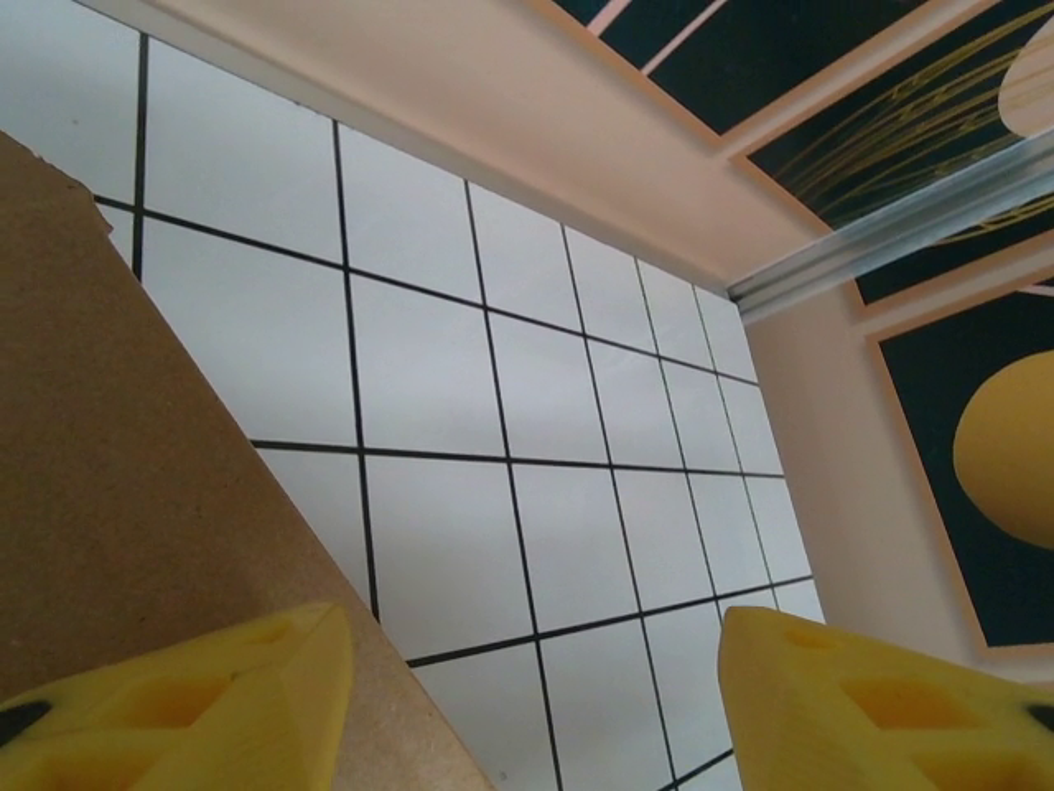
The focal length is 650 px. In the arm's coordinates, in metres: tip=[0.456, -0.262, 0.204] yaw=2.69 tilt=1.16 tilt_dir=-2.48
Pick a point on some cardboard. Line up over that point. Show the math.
Cardboard: at (152, 534)
Spot straight below the gripper: (372, 662)
Offset right in the picture ≈ -0.041 m
Offset up in the picture ≈ 0.016 m
Picture right, in the arm's axes = (cos(yaw), sin(yaw)) = (cos(2.69), sin(2.69)) = (-0.900, 0.436)
Picture up, in the arm's axes = (-sin(yaw), cos(yaw)) = (-0.436, -0.900)
Move = offset right · picture right + offset up · picture up = -0.041 · (-0.900, 0.436) + 0.016 · (-0.436, -0.900) = (0.030, -0.032) m
New position = tip + move = (0.456, -0.262) + (0.030, -0.032) = (0.486, -0.294) m
Length of the move = √(0.030² + (-0.032)²) = 0.044 m
Lined up before moving (within 0.02 m)? 0.044 ≥ 0.02, so no
